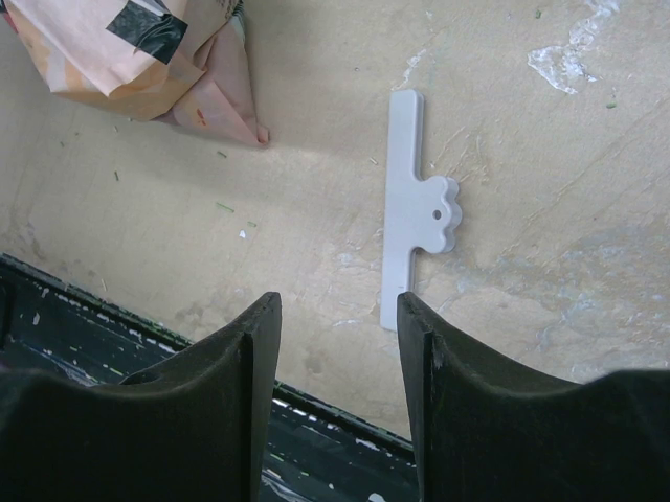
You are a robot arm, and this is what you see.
Is the distance from the camera to pixel x=448, y=22 smaller than the distance from the camera to pixel x=91, y=266? Return a boolean. -> true
Pixel x=283, y=386 or pixel x=396, y=174: which one is farther away from the camera? -> pixel x=283, y=386
is pixel x=415, y=197 further away than 40 cm from cam
Return a boolean. -> false
Which one is closer up, pixel x=207, y=371 or pixel x=342, y=72? -> pixel x=207, y=371
